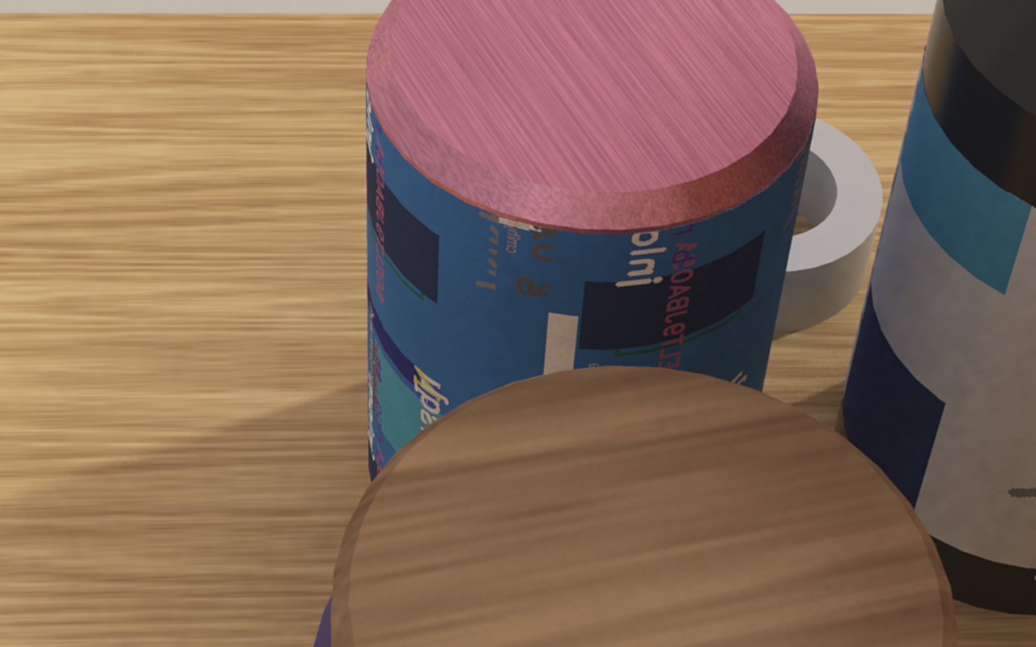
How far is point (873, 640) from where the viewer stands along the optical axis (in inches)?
9.64

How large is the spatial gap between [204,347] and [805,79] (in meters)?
0.16

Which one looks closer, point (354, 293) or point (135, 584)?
point (135, 584)

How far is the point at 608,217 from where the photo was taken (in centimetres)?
33.4

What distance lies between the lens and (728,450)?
262mm

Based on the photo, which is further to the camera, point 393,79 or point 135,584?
point 135,584

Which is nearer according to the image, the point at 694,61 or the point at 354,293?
the point at 694,61

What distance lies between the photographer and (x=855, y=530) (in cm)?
25.5

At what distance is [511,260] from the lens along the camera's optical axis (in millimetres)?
343

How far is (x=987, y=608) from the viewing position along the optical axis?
420 mm

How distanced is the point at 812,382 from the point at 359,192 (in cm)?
11.0

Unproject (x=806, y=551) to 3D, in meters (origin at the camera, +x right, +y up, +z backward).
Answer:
(0.033, -0.026, -0.253)

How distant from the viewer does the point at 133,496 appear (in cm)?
42.9

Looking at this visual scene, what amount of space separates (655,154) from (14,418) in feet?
0.54

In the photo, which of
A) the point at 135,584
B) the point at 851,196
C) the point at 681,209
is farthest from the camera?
the point at 851,196

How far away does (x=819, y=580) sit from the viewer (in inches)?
9.84

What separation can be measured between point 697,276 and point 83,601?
0.14m

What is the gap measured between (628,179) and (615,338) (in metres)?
0.03

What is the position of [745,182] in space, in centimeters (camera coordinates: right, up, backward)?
(3.5, 2.2, -34.1)

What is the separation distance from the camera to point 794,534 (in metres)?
0.25

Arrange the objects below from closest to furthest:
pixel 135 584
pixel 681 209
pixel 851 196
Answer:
1. pixel 681 209
2. pixel 135 584
3. pixel 851 196

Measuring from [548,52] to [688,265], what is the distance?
0.139 ft

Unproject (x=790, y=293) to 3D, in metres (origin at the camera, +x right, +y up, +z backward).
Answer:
(0.057, 0.006, -0.457)
